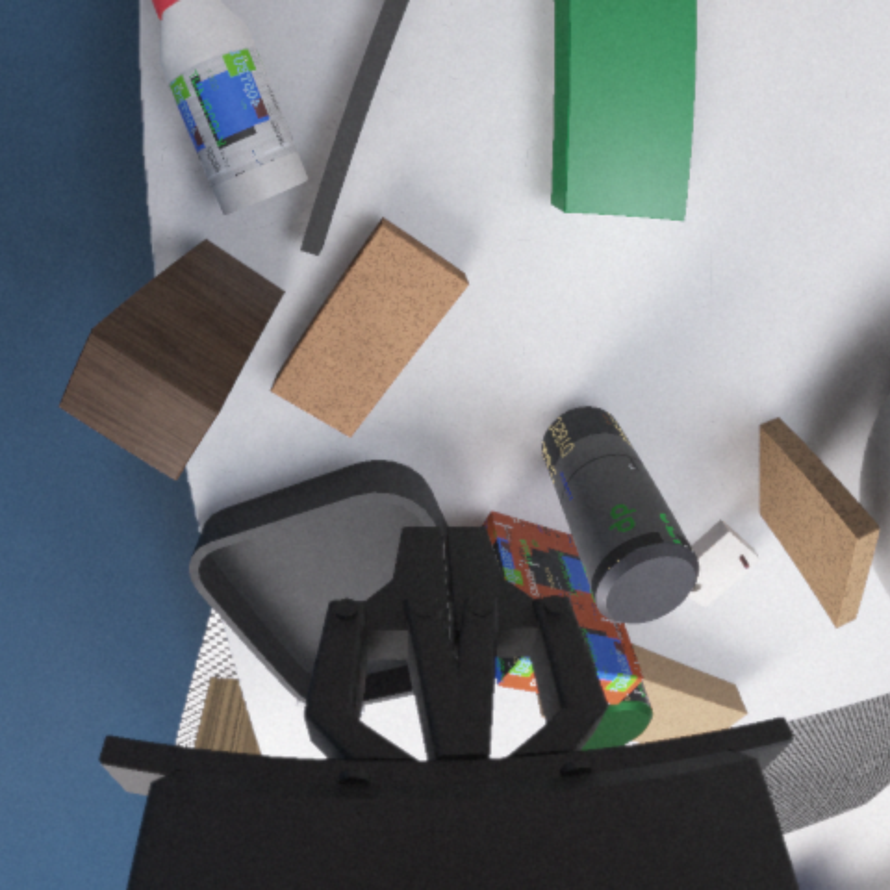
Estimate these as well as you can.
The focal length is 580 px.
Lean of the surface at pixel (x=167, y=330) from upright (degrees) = 0
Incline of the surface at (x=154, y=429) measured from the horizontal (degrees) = 0
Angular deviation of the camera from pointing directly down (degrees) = 33
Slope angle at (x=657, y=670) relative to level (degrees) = 90
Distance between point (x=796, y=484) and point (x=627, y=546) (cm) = 17.3
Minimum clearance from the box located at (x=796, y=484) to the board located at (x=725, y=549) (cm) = 2.4
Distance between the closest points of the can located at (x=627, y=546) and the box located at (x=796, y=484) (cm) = 11.0
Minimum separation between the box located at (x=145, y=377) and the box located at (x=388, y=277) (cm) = 2.1
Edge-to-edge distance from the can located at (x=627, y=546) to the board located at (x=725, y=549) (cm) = 12.3
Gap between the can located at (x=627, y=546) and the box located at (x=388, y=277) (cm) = 10.0
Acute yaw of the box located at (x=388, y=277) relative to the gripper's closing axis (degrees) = 55
